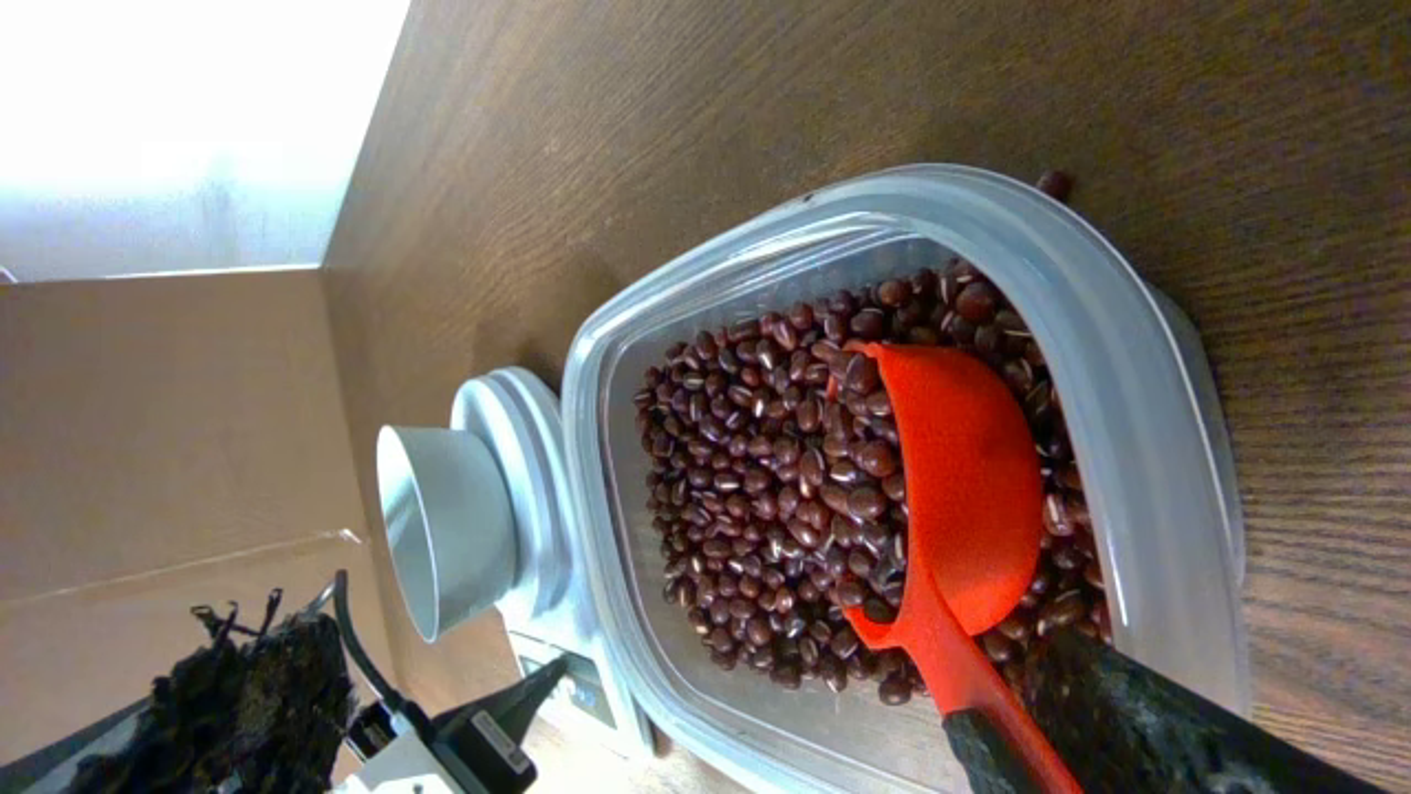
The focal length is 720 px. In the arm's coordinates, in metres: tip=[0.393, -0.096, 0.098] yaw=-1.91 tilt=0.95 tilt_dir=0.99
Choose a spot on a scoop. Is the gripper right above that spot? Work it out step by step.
Scoop: pixel (966, 442)
Where the gripper would land: (1103, 483)
Gap right in the picture ≈ 0.001 m
Gap up in the picture ≈ 0.021 m
Picture right, in the arm's axes = (cos(yaw), sin(yaw)) = (cos(-1.91), sin(-1.91)) = (-0.333, -0.943)
Picture up, in the arm's axes = (-sin(yaw), cos(yaw)) = (0.943, -0.333)
Move = gap right × picture right + gap up × picture up = 0.001 × (-0.333, -0.943) + 0.021 × (0.943, -0.333) = (0.019, -0.008) m
New position = tip + move = (0.393, -0.096) + (0.019, -0.008) = (0.412, -0.104) m
Distance to move = √(0.019² + (-0.008)²) = 0.021 m
Lined up (within 0.02 m)? 0.021 ≥ 0.02, so no
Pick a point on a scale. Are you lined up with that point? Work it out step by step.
Scale: pixel (508, 404)
Where the gripper would land: (1103, 483)
Gap right in the picture ≈ -0.288 m
Gap up in the picture ≈ -0.036 m, ignoring height (the point only appears above the landing spot because of the viewpoint)
Picture right, in the arm's axes = (cos(yaw), sin(yaw)) = (cos(-1.91), sin(-1.91)) = (-0.333, -0.943)
Picture up, in the arm's axes = (-sin(yaw), cos(yaw)) = (0.943, -0.333)
Move = gap right × picture right + gap up × picture up = -0.288 × (-0.333, -0.943) + (-0.036) × (0.943, -0.333) = (0.062, 0.284) m
New position = tip + move = (0.393, -0.096) + (0.062, 0.284) = (0.455, 0.188) m
Distance to move = √(0.062² + 0.284²) = 0.291 m
Lined up (within 0.02 m)? 0.291 ≥ 0.02, so no
